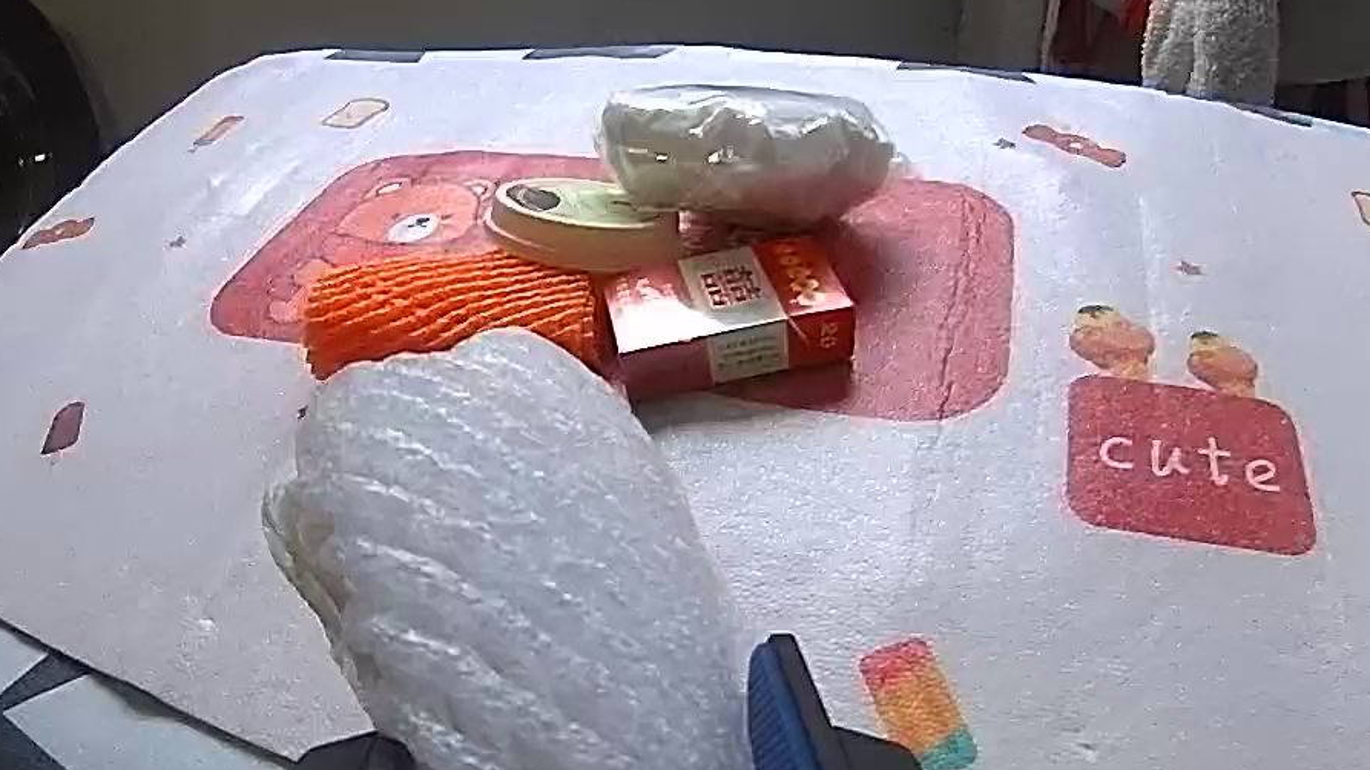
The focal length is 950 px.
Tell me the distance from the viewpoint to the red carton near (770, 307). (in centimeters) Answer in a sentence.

The red carton near (770, 307) has a depth from the camera of 34.2cm.

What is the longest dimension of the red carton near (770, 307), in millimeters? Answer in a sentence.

End to end, the red carton near (770, 307) spans about 88mm.

